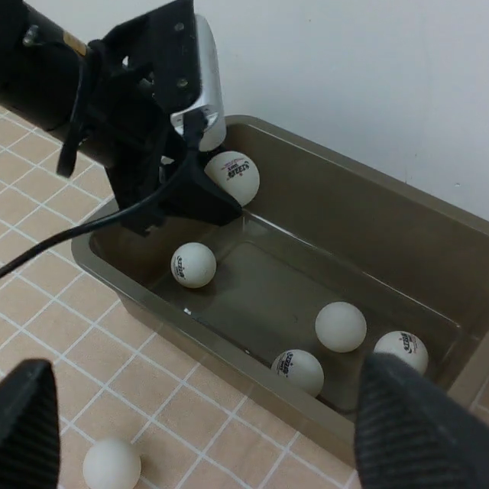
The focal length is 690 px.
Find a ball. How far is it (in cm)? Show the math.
Location: (341, 325)
Edges: (315, 327), (366, 327)
Size in the image = 366 - 315 = 51 px
Real size ~ 3.9 cm
Distance from the camera = focal length * real size / size in the image = 690 * 3.9 / 51 = 52.8 cm
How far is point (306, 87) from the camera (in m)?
0.58
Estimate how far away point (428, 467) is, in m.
0.09
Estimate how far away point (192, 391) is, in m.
0.55
